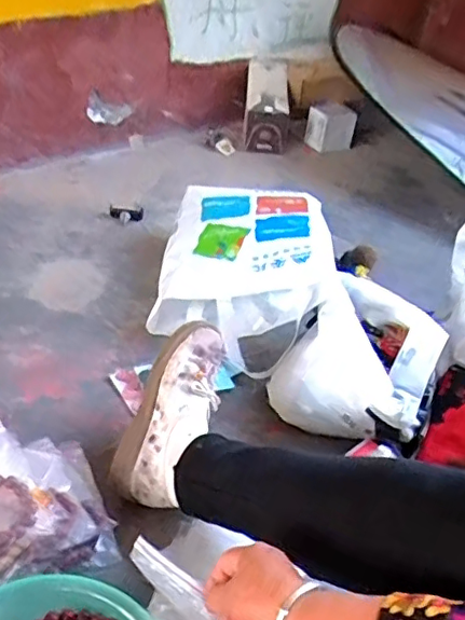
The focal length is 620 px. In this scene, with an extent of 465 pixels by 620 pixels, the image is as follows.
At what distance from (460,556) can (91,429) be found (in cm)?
53.2

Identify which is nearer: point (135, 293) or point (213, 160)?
point (135, 293)

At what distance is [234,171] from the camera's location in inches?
66.83

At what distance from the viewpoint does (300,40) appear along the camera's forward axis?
1.95m

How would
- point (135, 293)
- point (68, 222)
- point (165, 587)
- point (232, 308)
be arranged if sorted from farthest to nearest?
point (68, 222) → point (135, 293) → point (232, 308) → point (165, 587)

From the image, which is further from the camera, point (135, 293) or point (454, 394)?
point (135, 293)

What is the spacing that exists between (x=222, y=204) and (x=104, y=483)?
0.58 meters

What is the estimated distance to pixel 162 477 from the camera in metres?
0.71

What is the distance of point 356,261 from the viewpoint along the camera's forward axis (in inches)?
50.95

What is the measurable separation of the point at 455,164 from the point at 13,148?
103.1cm

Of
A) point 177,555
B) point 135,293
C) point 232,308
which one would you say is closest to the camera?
point 177,555

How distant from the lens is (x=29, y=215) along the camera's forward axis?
4.365 ft

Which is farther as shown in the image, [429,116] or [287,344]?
[429,116]

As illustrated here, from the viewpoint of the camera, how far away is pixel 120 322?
1.03 metres

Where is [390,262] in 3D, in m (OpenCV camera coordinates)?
(0.325, -0.097, 1.287)

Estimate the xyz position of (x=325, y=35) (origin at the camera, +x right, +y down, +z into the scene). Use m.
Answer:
(0.293, -0.868, 2.021)

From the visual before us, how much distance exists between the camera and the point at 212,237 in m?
1.08

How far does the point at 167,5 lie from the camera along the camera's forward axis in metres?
1.63

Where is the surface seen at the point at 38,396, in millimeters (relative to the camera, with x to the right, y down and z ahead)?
(-280, 125, 881)

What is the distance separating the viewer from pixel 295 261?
3.263ft

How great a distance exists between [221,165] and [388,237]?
1.862 feet

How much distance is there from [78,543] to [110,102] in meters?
1.22

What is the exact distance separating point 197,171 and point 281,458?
1.16m
